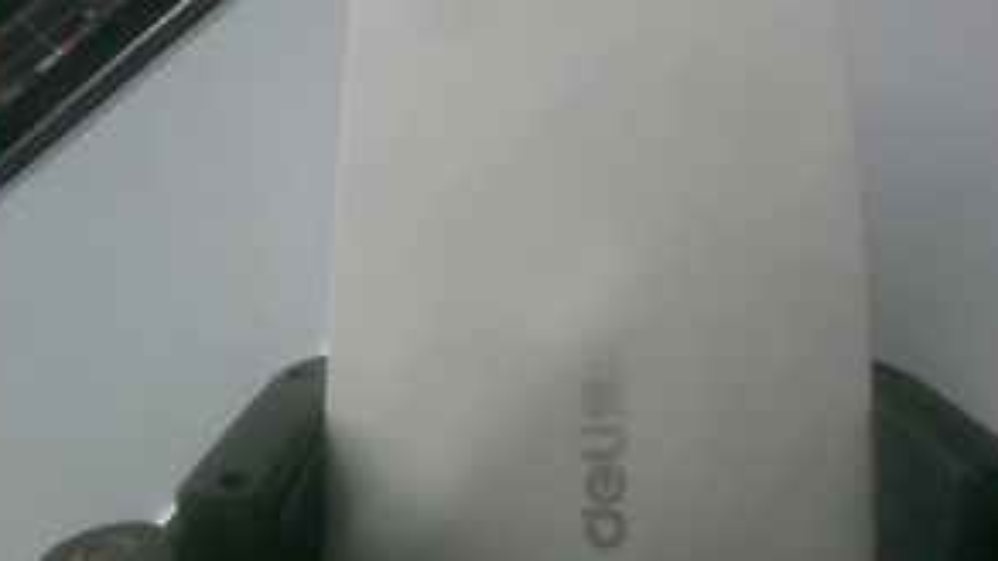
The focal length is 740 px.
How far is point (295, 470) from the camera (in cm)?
7.8
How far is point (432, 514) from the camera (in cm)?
8.4
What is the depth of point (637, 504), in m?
0.08
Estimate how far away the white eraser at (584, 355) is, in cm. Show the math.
Real size ≈ 6.3 cm
Endpoints: (329, 355), (866, 355)
Size in pixels = 866 − 329 = 537 px
Distance from the camera = focal length × real size ÷ size in pixels = 740 × 6.3 ÷ 537 = 8.7 cm
